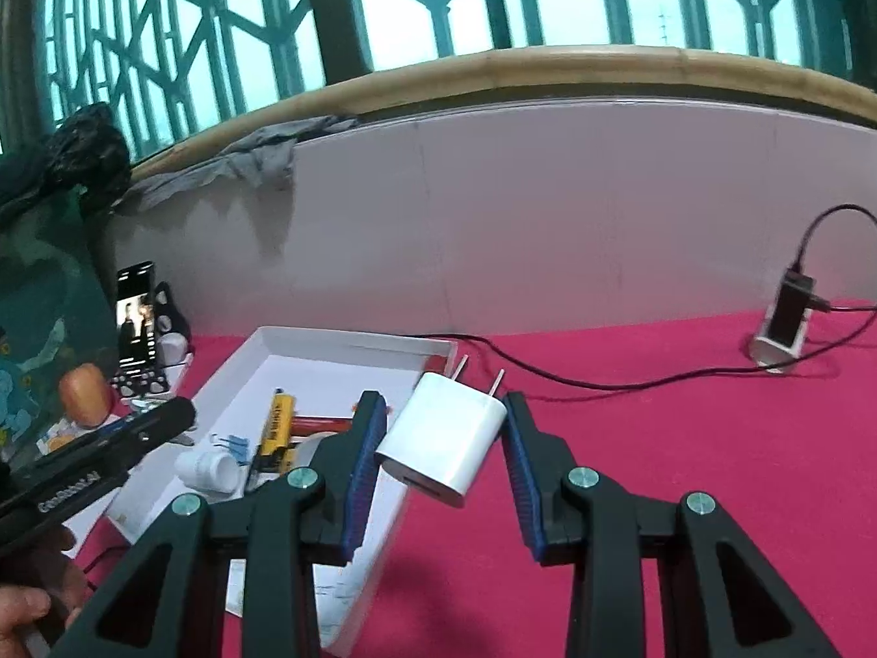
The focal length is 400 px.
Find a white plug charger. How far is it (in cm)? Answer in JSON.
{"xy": [437, 446], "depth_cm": 9.7}
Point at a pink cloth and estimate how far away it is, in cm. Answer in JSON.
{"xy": [480, 621], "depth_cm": 19.0}
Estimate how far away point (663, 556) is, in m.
0.065
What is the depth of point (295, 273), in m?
0.466
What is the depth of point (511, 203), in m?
0.387
